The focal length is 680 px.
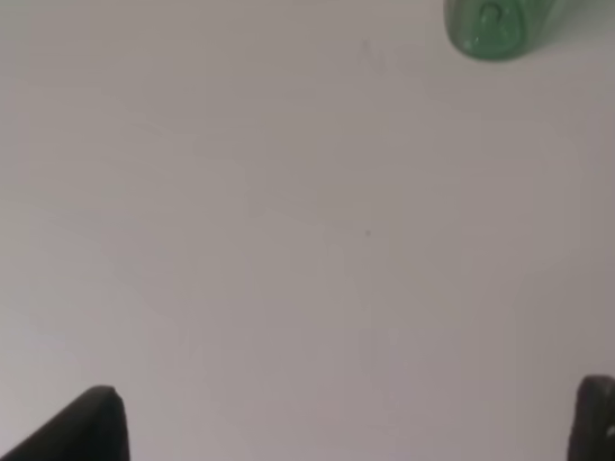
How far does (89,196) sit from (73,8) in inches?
5.09

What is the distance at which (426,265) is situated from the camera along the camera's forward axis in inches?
14.73

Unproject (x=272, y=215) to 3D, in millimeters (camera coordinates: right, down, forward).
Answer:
(-20, -9, 390)

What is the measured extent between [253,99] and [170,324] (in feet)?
0.470

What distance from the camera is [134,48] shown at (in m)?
0.430

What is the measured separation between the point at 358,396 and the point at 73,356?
15.3cm

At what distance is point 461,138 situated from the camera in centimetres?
40.0

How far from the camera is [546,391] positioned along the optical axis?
0.342 m

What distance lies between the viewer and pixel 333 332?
364mm

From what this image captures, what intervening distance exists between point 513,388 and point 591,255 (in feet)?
0.284

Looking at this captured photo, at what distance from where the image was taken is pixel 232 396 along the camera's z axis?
357 millimetres

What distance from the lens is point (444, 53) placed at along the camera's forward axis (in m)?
0.420

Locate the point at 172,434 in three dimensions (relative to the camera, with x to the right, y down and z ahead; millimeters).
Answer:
(-69, 105, 353)

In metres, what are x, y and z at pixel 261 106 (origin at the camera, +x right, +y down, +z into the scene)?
(-0.028, -0.075, 0.413)

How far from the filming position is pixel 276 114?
41.1 centimetres

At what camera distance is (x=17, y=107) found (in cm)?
42.1

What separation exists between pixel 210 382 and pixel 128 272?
7.8 centimetres

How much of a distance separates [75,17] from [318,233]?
211 mm
